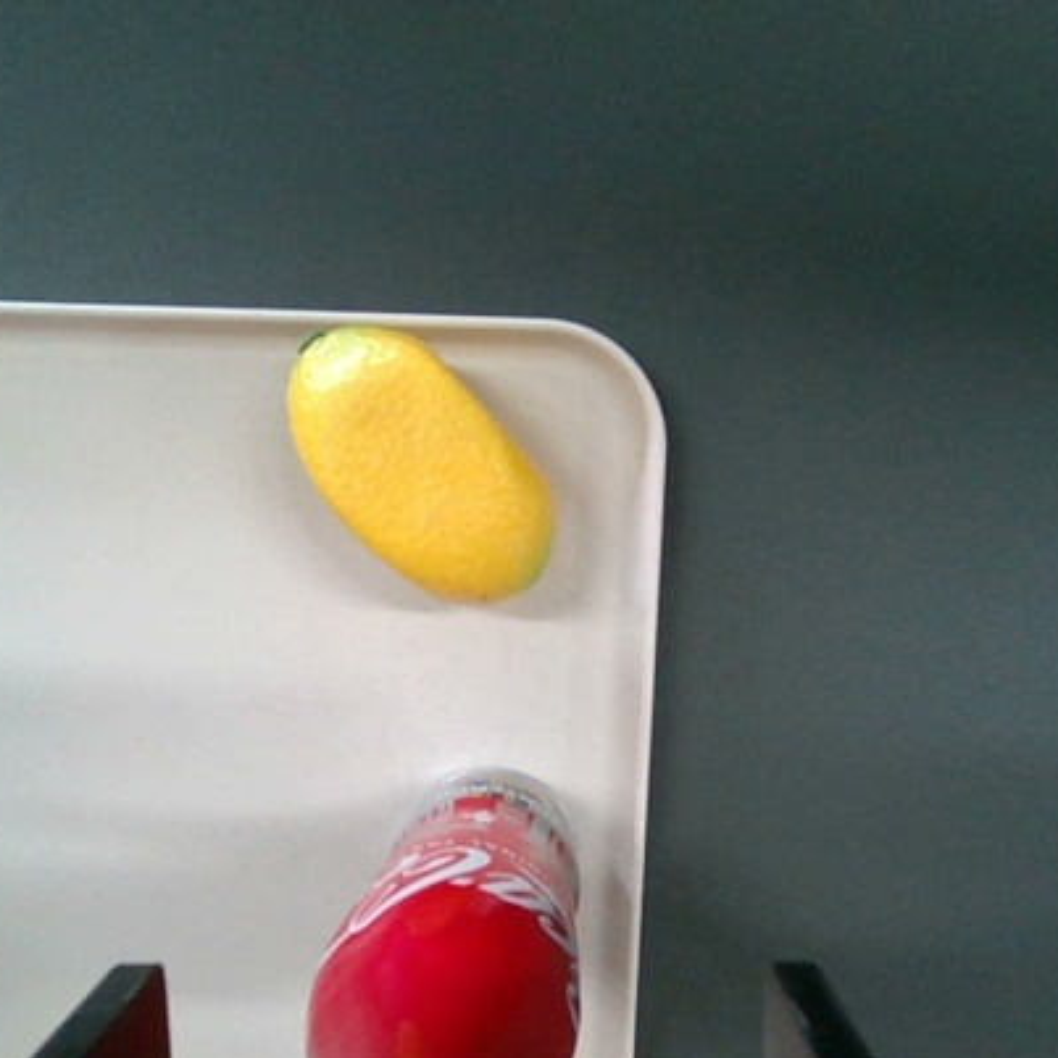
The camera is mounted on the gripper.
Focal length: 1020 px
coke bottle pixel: (448, 1017)
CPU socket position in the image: can't see any CPU socket
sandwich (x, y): sandwich not visible
